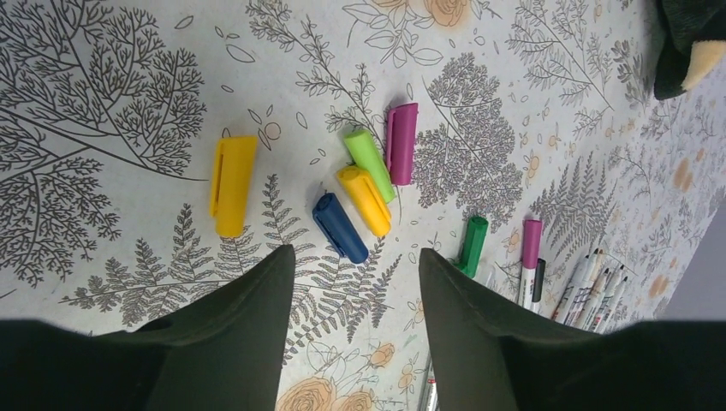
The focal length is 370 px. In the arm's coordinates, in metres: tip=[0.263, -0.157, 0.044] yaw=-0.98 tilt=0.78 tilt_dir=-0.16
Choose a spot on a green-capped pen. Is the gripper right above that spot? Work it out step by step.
Green-capped pen: pixel (359, 140)
Where the gripper would land: (319, 228)
Error right in the image ≈ 0.020 m
Error up in the image ≈ 0.041 m
Image right, in the arm's axes = (cos(yaw), sin(yaw)) = (cos(-0.98), sin(-0.98)) = (0.557, -0.830)
Image up, in the arm's axes = (-sin(yaw), cos(yaw)) = (0.830, 0.557)
Move = error right × image right + error up × image up = 0.020 × (0.557, -0.830) + 0.041 × (0.830, 0.557) = (0.045, 0.006) m
New position = tip + move = (0.263, -0.157) + (0.045, 0.006) = (0.308, -0.151) m
Length of the move = √(0.045² + 0.006²) = 0.045 m
Lined up (within 0.02 m)? 0.045 ≥ 0.02, so no
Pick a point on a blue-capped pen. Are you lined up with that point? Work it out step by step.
Blue-capped pen: pixel (331, 218)
Where the gripper would land: (319, 228)
Error right in the image ≈ 0.005 m
Error up in the image ≈ 0.005 m
Image right, in the arm's axes = (cos(yaw), sin(yaw)) = (cos(-0.98), sin(-0.98)) = (0.557, -0.830)
Image up, in the arm's axes = (-sin(yaw), cos(yaw)) = (0.830, 0.557)
Move = error right × image right + error up × image up = 0.005 × (0.557, -0.830) + 0.005 × (0.830, 0.557) = (0.007, -0.001) m
New position = tip + move = (0.263, -0.157) + (0.007, -0.001) = (0.270, -0.158) m
Length of the move = √(0.007² + (-0.001)²) = 0.007 m
Lined up (within 0.02 m)? 0.007 < 0.02, so yes
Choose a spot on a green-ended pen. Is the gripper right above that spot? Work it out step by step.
Green-ended pen: pixel (477, 226)
Where the gripper would land: (319, 228)
Error right in the image ≈ 0.112 m
Error up in the image ≈ -0.022 m
Image right, in the arm's axes = (cos(yaw), sin(yaw)) = (cos(-0.98), sin(-0.98)) = (0.557, -0.830)
Image up, in the arm's axes = (-sin(yaw), cos(yaw)) = (0.830, 0.557)
Move = error right × image right + error up × image up = 0.112 × (0.557, -0.830) + (-0.022) × (0.830, 0.557) = (0.044, -0.105) m
New position = tip + move = (0.263, -0.157) + (0.044, -0.105) = (0.307, -0.262) m
Length of the move = √(0.044² + (-0.105)²) = 0.114 m
Lined up (within 0.02 m)? 0.114 ≥ 0.02, so no
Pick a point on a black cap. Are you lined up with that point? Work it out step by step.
Black cap: pixel (540, 261)
Where the gripper would land: (319, 228)
Error right in the image ≈ 0.198 m
Error up in the image ≈ -0.073 m
Image right, in the arm's axes = (cos(yaw), sin(yaw)) = (cos(-0.98), sin(-0.98)) = (0.557, -0.830)
Image up, in the arm's axes = (-sin(yaw), cos(yaw)) = (0.830, 0.557)
Move = error right × image right + error up × image up = 0.198 × (0.557, -0.830) + (-0.073) × (0.830, 0.557) = (0.050, -0.205) m
New position = tip + move = (0.263, -0.157) + (0.050, -0.205) = (0.313, -0.362) m
Length of the move = √(0.050² + (-0.205)²) = 0.211 m
Lined up (within 0.02 m)? 0.211 ≥ 0.02, so no
